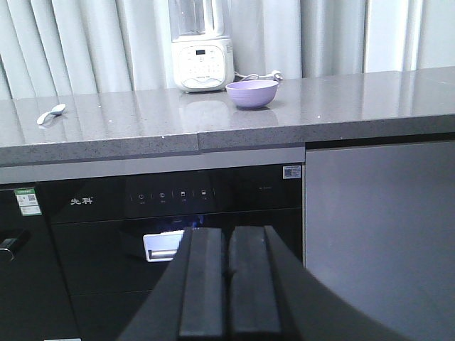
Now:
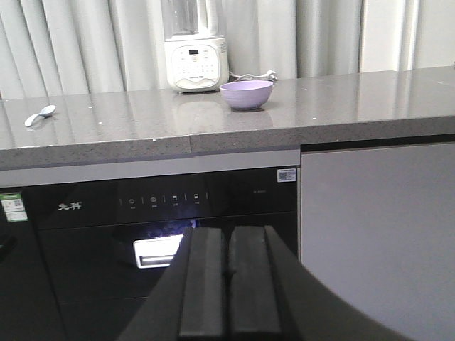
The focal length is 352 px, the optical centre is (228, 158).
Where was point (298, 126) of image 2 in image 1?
[303, 124]
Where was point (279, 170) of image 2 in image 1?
[284, 167]
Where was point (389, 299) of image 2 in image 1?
[392, 294]
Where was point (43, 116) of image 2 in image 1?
[53, 115]
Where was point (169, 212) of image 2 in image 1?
[177, 208]
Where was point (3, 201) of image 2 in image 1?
[18, 195]
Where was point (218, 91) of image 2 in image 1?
[224, 91]
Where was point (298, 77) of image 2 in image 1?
[303, 76]
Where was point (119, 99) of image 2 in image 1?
[128, 98]
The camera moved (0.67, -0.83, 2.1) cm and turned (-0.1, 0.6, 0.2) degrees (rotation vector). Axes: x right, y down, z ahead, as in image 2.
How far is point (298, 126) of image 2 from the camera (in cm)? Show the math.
In image 1: (303, 124)
Lens distortion: small
Corrected for the turn = (303, 124) rotated by (0.1, -0.6, -0.2) degrees = (299, 123)
Shift in y = 123 - 126 = -3 px, too small to triangulate
Depth by eye ≈ 71.0 cm
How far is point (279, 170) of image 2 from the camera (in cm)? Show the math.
In image 1: (284, 167)
Lens distortion: small
Corrected for the turn = (284, 167) rotated by (0.1, -0.6, -0.2) degrees = (280, 166)
Shift in y = 166 - 170 = -4 px, too small to triangulate
Depth by eye ≈ 75.9 cm
